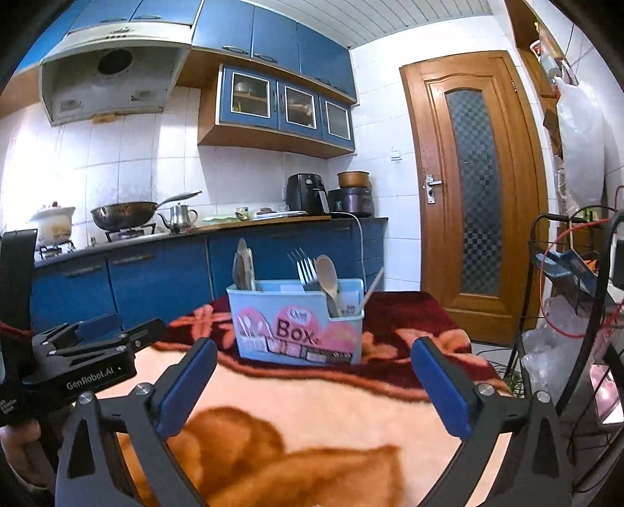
At what distance from the camera does the point at (210, 148) appear? Give it in cm. 121.3
Distance of the point at (415, 244) from the lens? Give it in cm. 151.3
Camera distance of the point at (356, 108)? Give it in cm. 155.9
Where along the depth axis is the point at (151, 190), counting from the camera? Give it in cm. 102.1
Who's farther from the camera here, the point at (389, 384) or the point at (435, 107)? point at (435, 107)
Any idea how far the point at (415, 244) is from the point at (356, 108)? Give it in cm. 116.4
